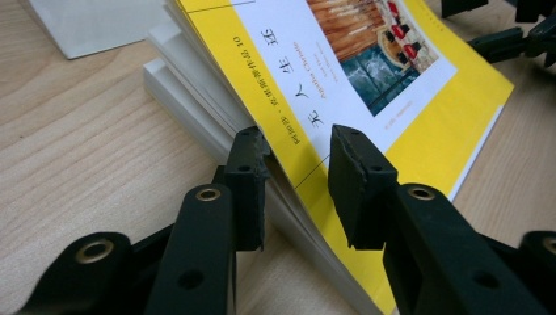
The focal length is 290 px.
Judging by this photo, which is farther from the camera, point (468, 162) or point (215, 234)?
point (468, 162)

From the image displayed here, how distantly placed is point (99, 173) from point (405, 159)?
0.152 m

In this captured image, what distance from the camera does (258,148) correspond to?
9.3 centimetres

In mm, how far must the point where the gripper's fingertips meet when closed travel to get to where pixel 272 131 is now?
14

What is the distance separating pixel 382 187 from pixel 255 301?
6.6 centimetres

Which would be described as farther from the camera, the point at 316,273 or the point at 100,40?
the point at 100,40

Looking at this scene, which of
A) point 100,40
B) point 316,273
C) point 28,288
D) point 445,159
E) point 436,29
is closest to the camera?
point 28,288

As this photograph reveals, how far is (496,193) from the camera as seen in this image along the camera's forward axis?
0.176 metres

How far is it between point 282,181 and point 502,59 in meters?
0.237

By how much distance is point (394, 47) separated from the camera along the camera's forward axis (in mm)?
190

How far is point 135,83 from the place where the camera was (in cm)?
14.5

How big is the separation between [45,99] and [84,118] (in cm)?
2.0

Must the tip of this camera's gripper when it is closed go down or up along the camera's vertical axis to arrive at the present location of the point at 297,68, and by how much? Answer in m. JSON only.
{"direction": "up", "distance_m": 0.038}

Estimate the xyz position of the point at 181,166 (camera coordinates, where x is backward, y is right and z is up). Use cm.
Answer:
(-12.8, -4.3, -0.4)

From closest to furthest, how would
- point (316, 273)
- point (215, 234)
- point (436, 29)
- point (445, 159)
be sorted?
1. point (215, 234)
2. point (316, 273)
3. point (445, 159)
4. point (436, 29)

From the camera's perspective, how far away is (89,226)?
0.105m

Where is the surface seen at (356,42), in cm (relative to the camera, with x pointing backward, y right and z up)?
(-17.0, 4.7, 6.9)

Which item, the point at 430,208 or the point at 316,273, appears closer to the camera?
the point at 430,208

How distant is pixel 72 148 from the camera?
0.118 meters

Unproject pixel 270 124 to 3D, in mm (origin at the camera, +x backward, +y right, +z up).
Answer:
(-119, -3, 14)

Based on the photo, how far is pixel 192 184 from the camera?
0.125 meters

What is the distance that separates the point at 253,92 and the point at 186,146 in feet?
0.138

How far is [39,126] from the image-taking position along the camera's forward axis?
0.393ft

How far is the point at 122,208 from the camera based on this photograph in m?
0.112

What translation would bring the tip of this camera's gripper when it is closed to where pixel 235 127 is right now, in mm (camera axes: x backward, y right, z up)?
(-14, -23, 8)

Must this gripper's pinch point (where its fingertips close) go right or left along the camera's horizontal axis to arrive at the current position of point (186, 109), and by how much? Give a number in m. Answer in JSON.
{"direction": "left", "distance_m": 0.046}

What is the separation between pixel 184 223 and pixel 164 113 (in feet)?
0.304
